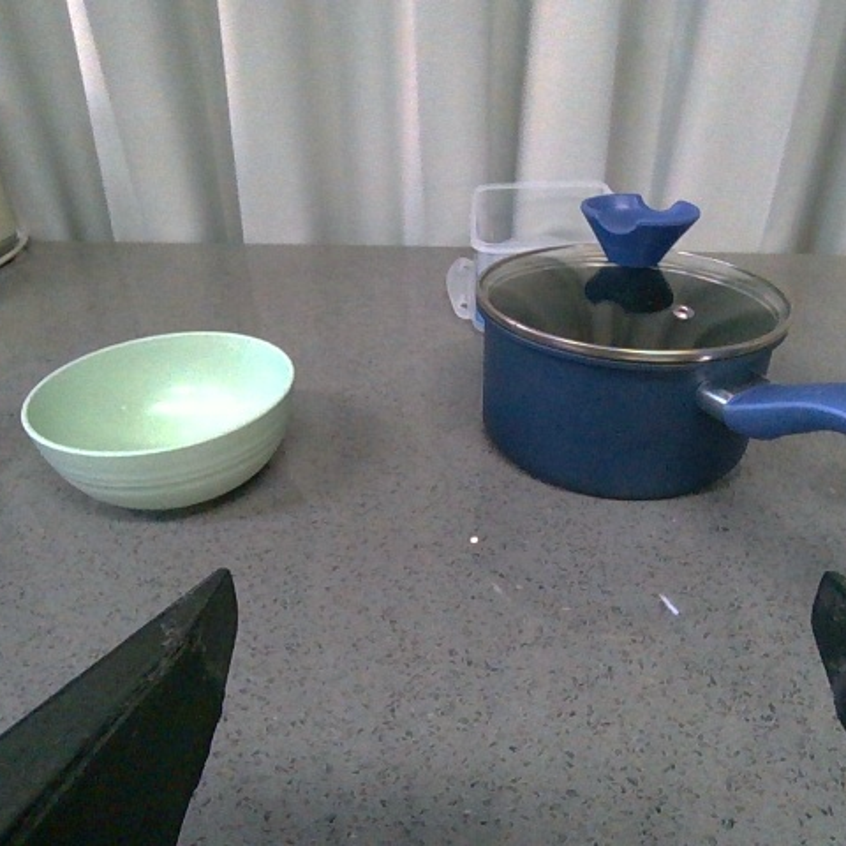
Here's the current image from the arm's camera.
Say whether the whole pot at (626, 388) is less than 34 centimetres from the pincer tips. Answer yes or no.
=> Yes
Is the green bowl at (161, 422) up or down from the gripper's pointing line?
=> Down
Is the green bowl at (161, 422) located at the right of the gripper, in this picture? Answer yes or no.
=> No
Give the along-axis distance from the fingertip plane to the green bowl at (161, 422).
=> About 11.6 inches
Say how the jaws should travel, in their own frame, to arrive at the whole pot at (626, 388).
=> Right: 2.9 inches, down: 3.2 inches, forward: 9.0 inches
